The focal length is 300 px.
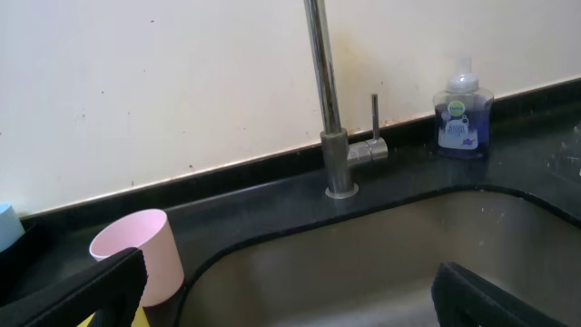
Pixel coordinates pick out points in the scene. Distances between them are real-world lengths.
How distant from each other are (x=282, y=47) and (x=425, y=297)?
1.412ft

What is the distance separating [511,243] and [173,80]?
51.7 cm

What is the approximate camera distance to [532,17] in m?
0.50

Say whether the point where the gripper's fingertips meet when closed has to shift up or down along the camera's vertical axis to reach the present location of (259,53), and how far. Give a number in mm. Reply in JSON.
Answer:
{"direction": "up", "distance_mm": 206}

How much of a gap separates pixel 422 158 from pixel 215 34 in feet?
1.24

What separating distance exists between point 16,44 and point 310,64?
0.41 m

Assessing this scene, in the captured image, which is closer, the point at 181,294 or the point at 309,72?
the point at 181,294

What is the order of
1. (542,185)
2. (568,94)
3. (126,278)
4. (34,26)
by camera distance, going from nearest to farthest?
(126,278) → (542,185) → (34,26) → (568,94)

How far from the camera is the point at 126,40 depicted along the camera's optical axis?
16.47 inches

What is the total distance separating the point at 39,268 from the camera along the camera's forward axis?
1.399 ft

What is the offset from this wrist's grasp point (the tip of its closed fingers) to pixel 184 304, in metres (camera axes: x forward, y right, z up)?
(0.224, -0.114, -0.116)

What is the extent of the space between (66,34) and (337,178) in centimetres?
42.6

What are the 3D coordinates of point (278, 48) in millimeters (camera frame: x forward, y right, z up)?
(452, -16, 180)

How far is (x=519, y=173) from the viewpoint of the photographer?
15.72 inches

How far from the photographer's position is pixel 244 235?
1.321 feet

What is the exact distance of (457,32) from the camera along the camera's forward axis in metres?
0.48

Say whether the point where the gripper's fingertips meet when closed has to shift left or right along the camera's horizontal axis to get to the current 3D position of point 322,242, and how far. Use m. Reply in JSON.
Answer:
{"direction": "right", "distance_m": 0.045}

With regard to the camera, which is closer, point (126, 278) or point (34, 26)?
point (126, 278)

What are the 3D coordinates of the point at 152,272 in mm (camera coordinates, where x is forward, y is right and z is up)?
(299, -138, -108)

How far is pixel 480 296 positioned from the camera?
7.8 centimetres

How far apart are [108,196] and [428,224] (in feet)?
1.64

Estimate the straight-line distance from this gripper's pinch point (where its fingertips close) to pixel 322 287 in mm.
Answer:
361

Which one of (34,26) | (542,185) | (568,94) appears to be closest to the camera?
(542,185)

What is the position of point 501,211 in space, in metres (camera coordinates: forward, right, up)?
(0.384, 0.276, -0.058)

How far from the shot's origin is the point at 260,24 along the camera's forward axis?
17.17 inches

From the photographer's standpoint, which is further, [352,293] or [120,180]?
[120,180]

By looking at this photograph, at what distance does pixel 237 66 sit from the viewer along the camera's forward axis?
453mm
